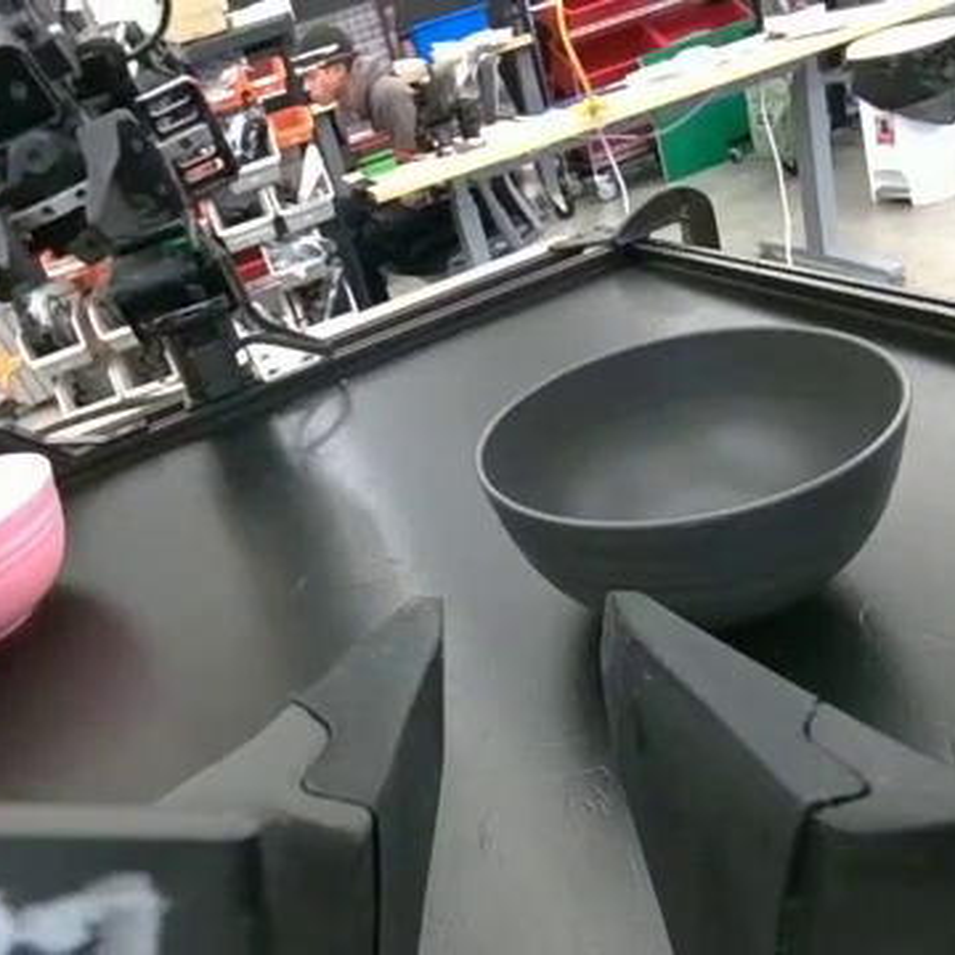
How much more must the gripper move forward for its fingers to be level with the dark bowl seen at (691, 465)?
Something like 0.25 metres.
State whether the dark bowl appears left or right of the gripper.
right
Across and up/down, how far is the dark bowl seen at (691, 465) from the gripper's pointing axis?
It's 0.10 metres to the right and 0.07 metres down in the gripper's frame.
